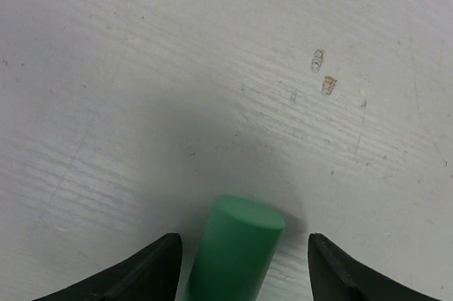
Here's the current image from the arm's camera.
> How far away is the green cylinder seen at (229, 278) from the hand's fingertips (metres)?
0.018 metres
